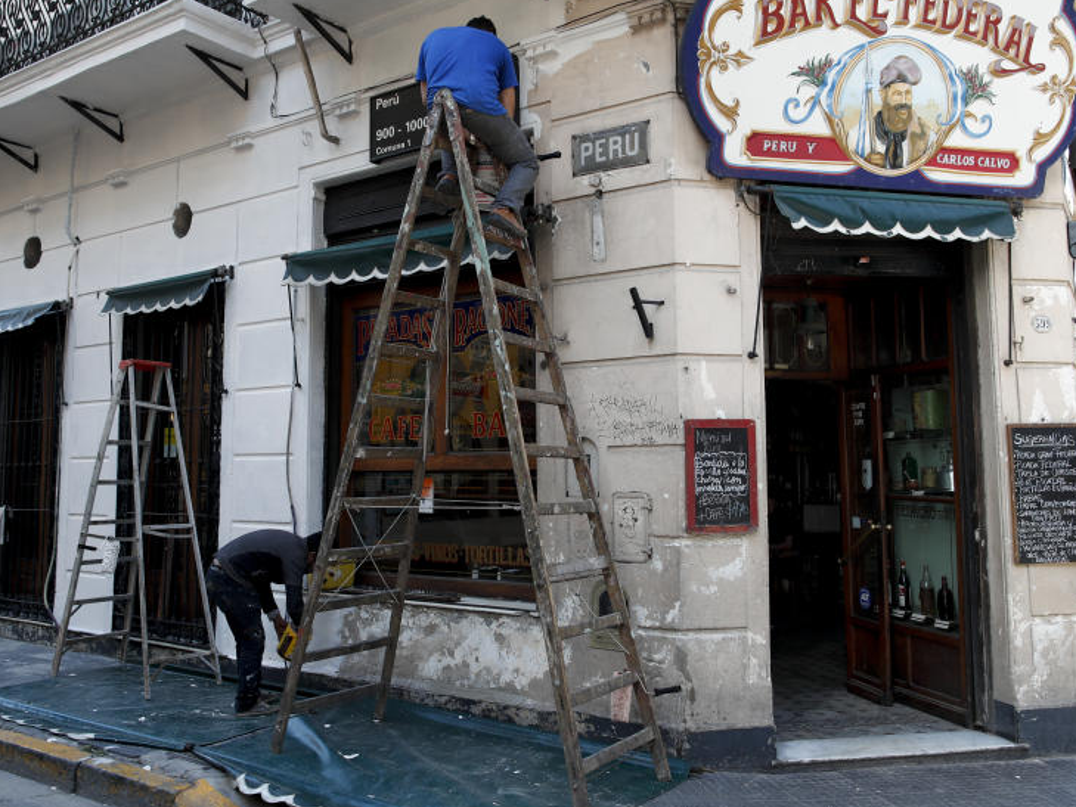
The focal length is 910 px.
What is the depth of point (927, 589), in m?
6.43
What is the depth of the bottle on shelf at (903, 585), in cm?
662.1
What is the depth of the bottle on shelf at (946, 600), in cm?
625.8
